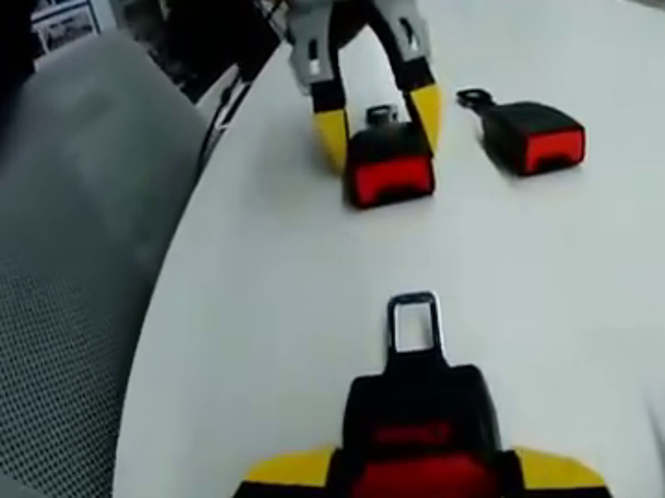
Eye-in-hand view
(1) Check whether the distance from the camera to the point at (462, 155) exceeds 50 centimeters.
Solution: No.
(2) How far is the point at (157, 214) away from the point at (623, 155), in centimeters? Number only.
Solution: 36.4
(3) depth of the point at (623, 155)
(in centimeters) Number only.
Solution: 21.1
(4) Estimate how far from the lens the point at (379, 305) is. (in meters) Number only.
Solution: 0.175
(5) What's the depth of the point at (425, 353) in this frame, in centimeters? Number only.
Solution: 14.3
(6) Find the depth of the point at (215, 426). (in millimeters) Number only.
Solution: 152
